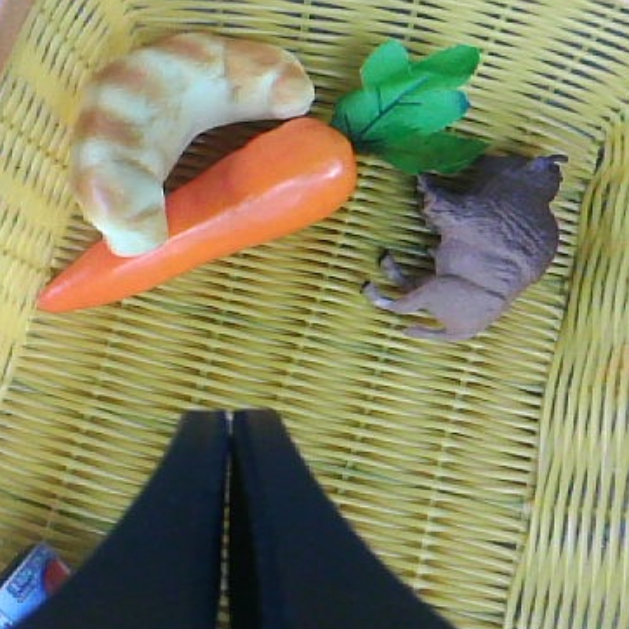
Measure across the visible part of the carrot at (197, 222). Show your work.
True size ≈ 14.2 cm
Endpoints: (37, 303), (349, 147)
Size in the image = √((349 − 37)² + (303 − 147)²) = 349 px
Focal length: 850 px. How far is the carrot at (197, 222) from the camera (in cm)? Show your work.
Distance from the camera = focal length × true size ÷ size in the image = 850 × 14.2 ÷ 349 = 34.6 cm
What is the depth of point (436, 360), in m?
0.354
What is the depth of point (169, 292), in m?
0.362
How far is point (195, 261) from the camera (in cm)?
34.4
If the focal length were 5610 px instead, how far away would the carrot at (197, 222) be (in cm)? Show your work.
Distance from the camera = focal length × true size ÷ size in the image = 5610 × 14.2 ÷ 349 = 228.3 cm
